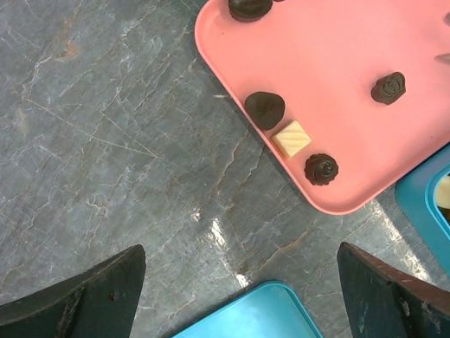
Should a centred tool travel towards or away from the right side of the frame to grab the pink plastic tray at (315,52)?
towards
Turn this picture through a full turn: is the pink plastic tray at (315,52) then on the left or right of it?
right
